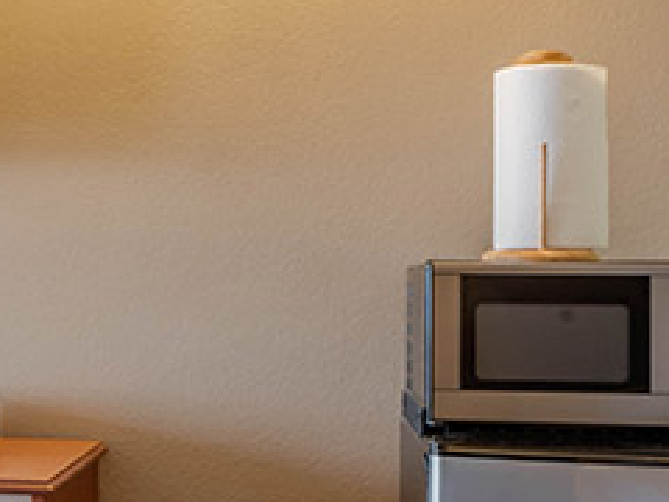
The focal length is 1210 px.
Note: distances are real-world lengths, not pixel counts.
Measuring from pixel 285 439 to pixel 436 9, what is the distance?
831mm

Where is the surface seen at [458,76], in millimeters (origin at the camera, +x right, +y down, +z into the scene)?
(204, -312, 2323)

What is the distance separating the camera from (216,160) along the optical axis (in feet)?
7.55

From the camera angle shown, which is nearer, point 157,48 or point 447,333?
point 447,333

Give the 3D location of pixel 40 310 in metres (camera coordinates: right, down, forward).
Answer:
(-0.57, 0.12, 2.29)

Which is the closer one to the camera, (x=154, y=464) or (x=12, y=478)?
(x=12, y=478)

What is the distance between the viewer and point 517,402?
1931 millimetres

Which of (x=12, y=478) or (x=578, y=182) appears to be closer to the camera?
(x=12, y=478)

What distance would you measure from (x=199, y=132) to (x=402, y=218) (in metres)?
0.41

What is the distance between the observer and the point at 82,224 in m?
2.29

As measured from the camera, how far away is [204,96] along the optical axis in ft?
7.57

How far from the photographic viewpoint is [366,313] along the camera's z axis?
2.30 metres

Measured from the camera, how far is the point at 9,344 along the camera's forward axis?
2.28 m

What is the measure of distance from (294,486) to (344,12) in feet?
2.89

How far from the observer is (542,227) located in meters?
2.05

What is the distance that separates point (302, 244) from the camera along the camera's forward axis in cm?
230

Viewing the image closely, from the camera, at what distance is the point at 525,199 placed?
2058 millimetres

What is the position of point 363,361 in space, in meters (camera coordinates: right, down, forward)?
(0.04, 0.20, 2.30)

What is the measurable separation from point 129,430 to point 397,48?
2.83 ft

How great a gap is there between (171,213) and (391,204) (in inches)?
15.9

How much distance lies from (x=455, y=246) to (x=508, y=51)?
1.18 feet
